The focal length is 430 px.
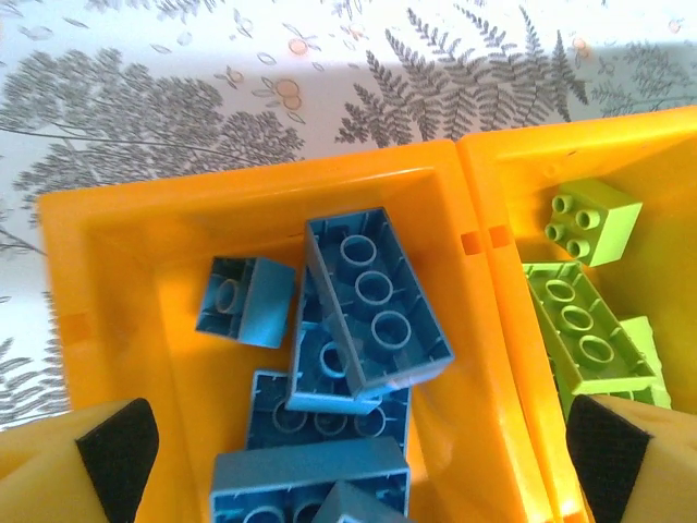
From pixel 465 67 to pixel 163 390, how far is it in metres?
0.219

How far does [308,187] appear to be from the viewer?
12.4cm

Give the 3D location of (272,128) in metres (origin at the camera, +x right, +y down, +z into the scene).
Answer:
(-0.038, -0.065, 0.204)

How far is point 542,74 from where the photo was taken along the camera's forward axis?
0.807 feet

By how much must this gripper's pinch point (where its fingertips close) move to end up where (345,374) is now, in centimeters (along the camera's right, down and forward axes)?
(-0.4, 0.2, 4.6)

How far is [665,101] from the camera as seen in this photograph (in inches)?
10.44

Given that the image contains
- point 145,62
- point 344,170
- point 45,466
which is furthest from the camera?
point 145,62

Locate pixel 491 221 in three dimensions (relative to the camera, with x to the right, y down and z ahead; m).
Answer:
(0.044, -0.013, 0.133)

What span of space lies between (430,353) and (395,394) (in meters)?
0.046

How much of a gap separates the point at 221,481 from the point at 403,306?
0.263ft

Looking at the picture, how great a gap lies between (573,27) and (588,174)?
12.5 centimetres

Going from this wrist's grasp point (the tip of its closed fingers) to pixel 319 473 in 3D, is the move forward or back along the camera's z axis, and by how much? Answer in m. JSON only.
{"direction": "forward", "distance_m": 0.042}

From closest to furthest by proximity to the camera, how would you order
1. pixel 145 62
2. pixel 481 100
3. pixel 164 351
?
pixel 164 351 < pixel 145 62 < pixel 481 100

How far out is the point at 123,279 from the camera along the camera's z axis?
5.26 inches

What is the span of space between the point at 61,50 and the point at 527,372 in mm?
230

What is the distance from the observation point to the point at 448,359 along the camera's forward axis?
129mm

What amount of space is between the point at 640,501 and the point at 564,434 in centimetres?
5.8

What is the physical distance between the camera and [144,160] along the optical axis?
18.8cm

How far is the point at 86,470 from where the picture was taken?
0.072m

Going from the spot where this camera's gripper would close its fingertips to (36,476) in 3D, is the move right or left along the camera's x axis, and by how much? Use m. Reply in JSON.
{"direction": "left", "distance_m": 0.048}

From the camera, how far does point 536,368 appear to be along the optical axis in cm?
12.8

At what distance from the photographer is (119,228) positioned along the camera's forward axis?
120mm

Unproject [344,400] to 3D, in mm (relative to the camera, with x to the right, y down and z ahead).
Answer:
(-3, 47, 145)

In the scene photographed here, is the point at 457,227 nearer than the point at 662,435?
No

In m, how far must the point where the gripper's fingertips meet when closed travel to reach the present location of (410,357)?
0.045

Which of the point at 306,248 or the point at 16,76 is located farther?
the point at 16,76
